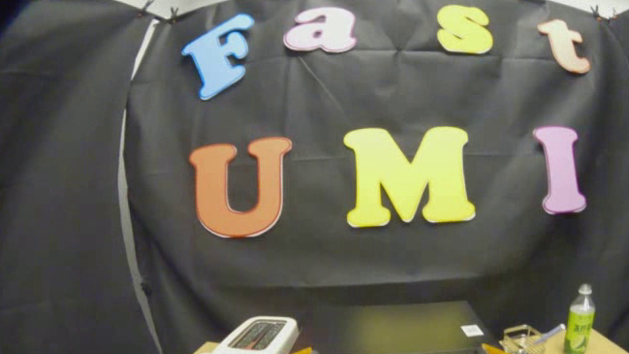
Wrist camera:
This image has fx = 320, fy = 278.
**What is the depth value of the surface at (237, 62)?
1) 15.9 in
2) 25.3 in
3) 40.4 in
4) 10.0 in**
3

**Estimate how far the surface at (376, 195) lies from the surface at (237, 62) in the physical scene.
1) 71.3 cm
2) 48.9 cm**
1

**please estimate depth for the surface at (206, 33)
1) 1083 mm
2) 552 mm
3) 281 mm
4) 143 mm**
1

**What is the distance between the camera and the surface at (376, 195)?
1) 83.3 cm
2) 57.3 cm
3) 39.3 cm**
1

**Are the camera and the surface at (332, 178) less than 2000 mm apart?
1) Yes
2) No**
1

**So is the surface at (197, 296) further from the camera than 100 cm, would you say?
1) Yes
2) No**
2

